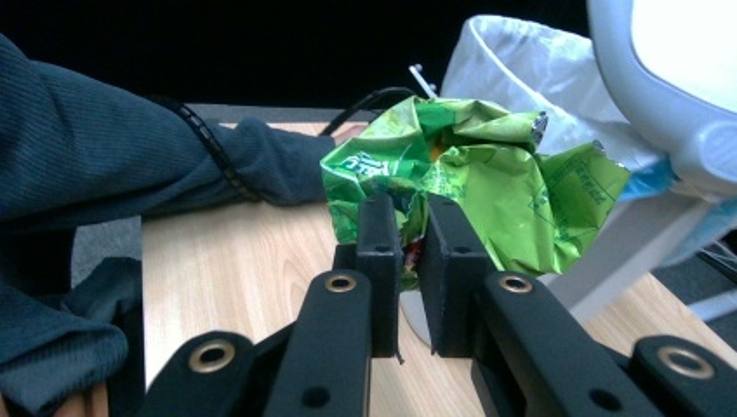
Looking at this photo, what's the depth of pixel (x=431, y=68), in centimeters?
150.0 cm.
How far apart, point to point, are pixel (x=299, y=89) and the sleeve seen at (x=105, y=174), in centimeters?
119.2 cm.
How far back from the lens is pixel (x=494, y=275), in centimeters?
7.5 cm.
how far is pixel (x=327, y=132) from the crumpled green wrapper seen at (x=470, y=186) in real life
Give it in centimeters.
35.1 cm.
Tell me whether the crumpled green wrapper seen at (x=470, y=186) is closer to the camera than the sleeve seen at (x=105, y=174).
Yes.
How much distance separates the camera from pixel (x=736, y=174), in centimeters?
16.5 cm.
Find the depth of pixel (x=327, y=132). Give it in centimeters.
45.6 cm.
